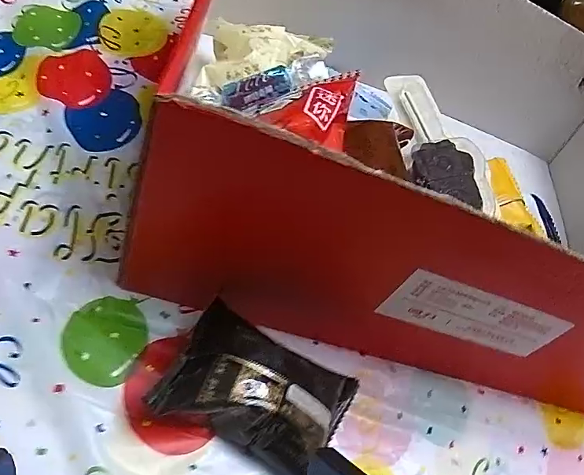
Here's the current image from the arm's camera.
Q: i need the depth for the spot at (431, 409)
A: about 26.2 cm
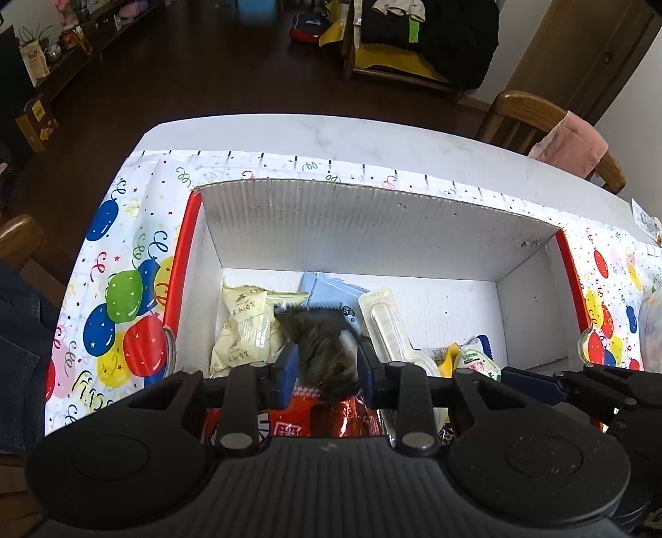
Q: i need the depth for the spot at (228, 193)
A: about 18.0 cm
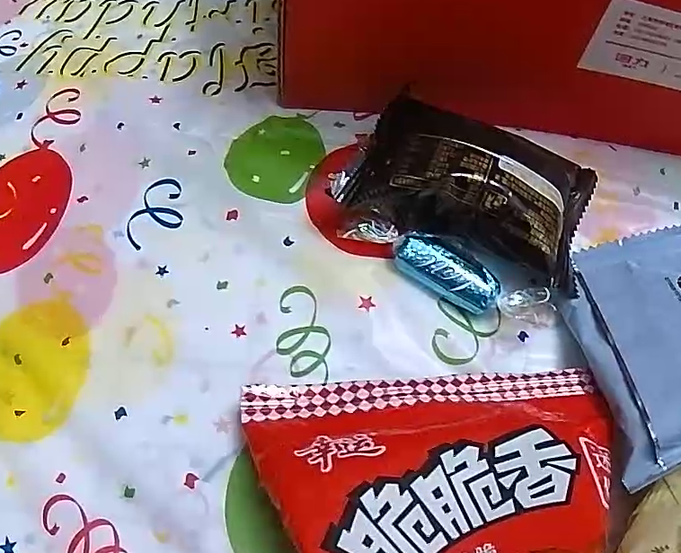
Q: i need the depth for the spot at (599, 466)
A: about 15.4 cm
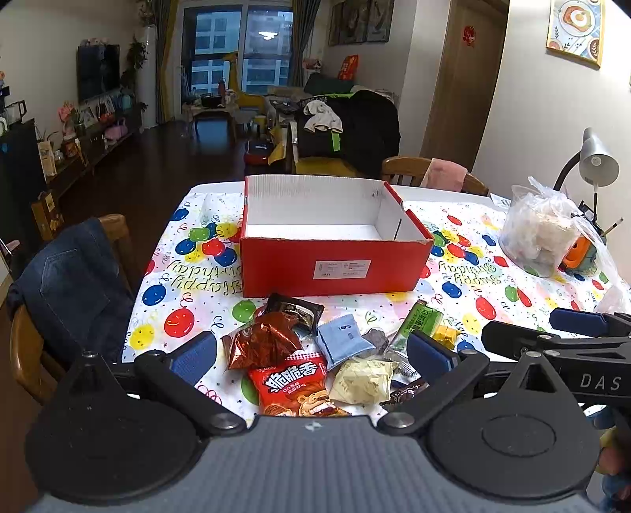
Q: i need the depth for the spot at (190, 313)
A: about 39.7 cm
